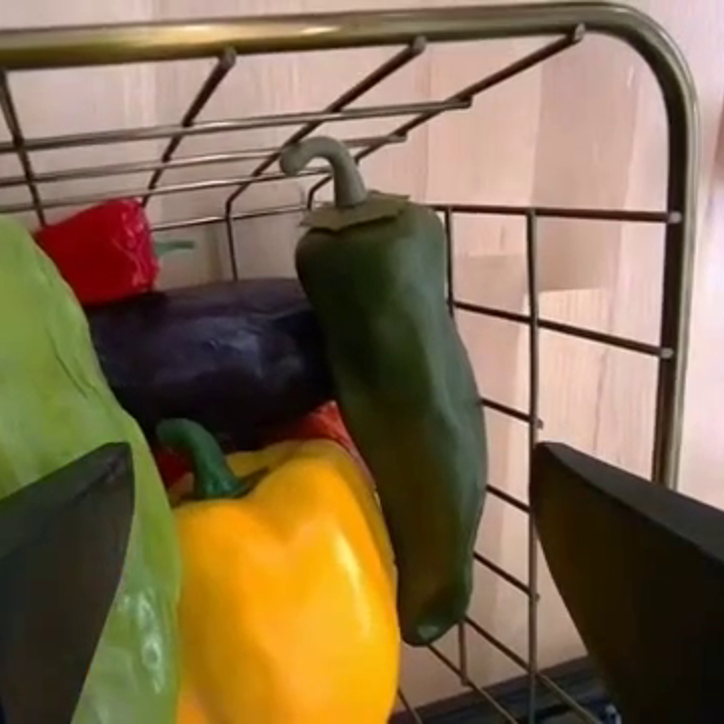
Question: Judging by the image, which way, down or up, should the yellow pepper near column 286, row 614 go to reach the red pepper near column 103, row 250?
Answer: Up

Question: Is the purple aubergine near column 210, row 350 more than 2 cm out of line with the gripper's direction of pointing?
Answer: Yes

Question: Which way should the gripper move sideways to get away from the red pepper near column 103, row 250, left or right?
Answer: Right

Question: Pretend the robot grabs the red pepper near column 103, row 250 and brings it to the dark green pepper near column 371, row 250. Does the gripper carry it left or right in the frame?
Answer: Right

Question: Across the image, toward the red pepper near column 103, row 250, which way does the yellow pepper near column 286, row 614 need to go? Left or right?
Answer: Left

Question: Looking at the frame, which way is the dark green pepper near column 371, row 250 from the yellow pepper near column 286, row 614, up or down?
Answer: Up

